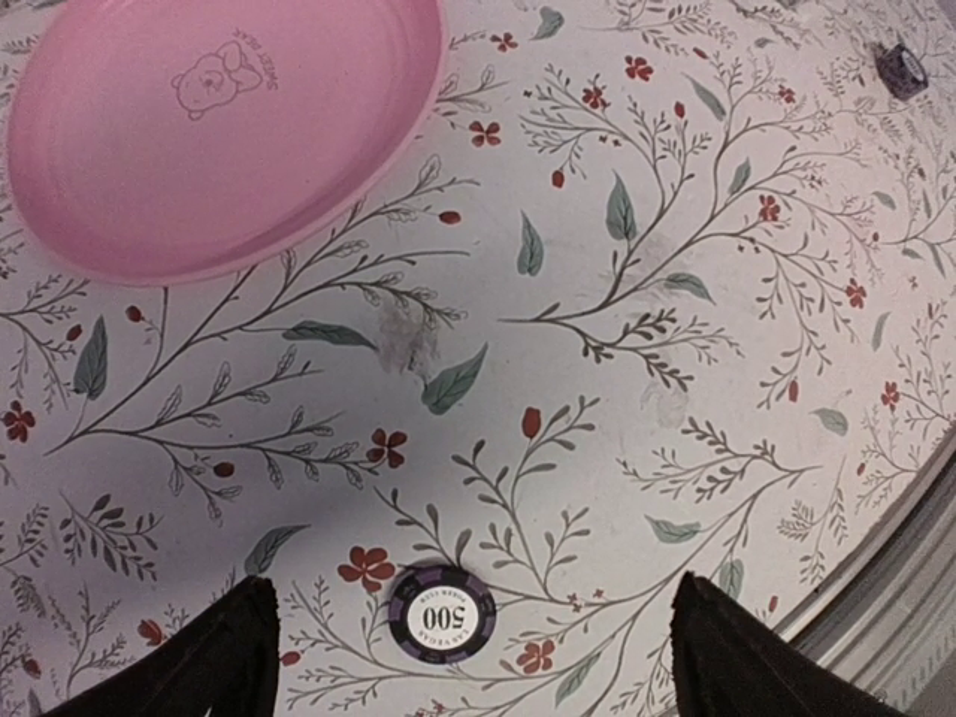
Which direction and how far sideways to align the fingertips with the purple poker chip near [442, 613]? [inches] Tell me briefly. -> 0.5 inches to the left, roughly.
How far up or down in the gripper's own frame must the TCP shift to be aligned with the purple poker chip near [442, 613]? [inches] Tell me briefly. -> The gripper should go 2.8 inches down.
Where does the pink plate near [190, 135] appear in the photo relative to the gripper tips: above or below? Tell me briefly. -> In the photo, the pink plate near [190, 135] is above the gripper tips.
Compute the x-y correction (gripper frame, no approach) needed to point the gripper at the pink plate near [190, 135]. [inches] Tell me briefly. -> You'd move 4.6 inches to the left and 3.6 inches up.
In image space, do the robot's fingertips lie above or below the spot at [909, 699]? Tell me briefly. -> The robot's fingertips appear above the spot at [909, 699] in the camera image.
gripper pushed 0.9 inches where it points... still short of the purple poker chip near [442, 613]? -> yes
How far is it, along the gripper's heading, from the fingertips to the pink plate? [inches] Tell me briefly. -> That'd be 5.3 inches.
